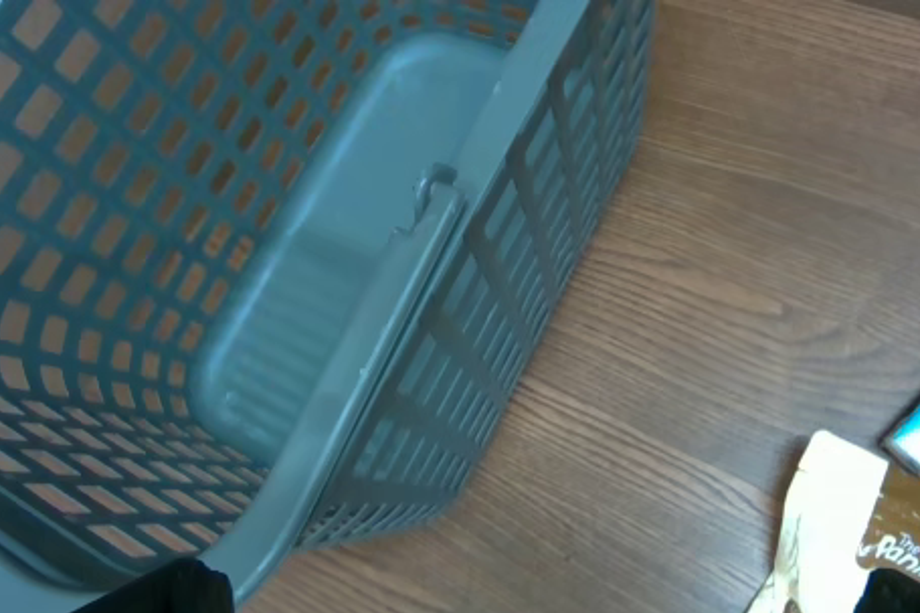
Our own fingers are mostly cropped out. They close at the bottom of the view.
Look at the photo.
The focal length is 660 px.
> How long is a straight line from the fingertips to the packet at pixel column 872, row 518? I need it in cm. Tell me briefly.
Around 32.4cm to the packet at pixel column 872, row 518.
